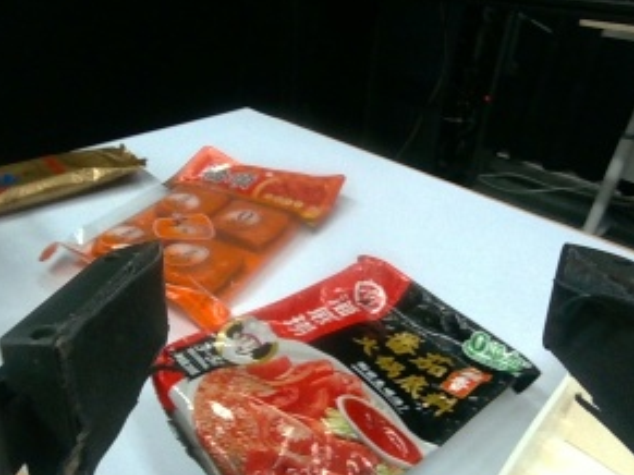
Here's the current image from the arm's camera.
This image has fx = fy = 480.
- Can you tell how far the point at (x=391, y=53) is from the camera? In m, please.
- 1.549 metres
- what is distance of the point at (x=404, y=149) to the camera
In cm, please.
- 171.6 centimetres
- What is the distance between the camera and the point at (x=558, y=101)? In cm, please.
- 203.7 centimetres
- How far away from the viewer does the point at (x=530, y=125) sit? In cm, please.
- 215.4 centimetres
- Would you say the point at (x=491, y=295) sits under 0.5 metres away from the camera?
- Yes
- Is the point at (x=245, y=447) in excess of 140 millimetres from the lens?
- Yes
